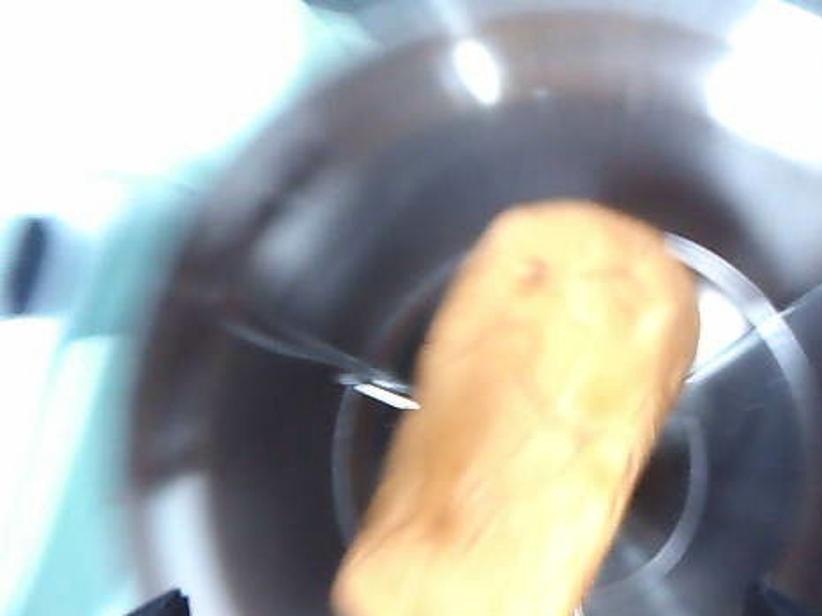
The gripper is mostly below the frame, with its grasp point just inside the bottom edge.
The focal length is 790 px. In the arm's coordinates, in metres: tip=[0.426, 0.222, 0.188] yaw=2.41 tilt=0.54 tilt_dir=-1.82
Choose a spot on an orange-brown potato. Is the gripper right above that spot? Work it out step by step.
Orange-brown potato: pixel (515, 512)
Where the gripper would land: (487, 606)
Error right in the image ≈ 0.004 m
Error up in the image ≈ 0.016 m
Image right, in the arm's axes = (cos(yaw), sin(yaw)) = (cos(2.41), sin(2.41)) = (-0.744, 0.668)
Image up, in the arm's axes = (-sin(yaw), cos(yaw)) = (-0.668, -0.744)
Move = error right × image right + error up × image up = 0.004 × (-0.744, 0.668) + 0.016 × (-0.668, -0.744) = (-0.014, -0.009) m
New position = tip + move = (0.426, 0.222) + (-0.014, -0.009) = (0.412, 0.213) m
Distance to move = √((-0.014)² + (-0.009)²) = 0.017 m
Lined up (within 0.02 m)? 0.017 < 0.02, so yes
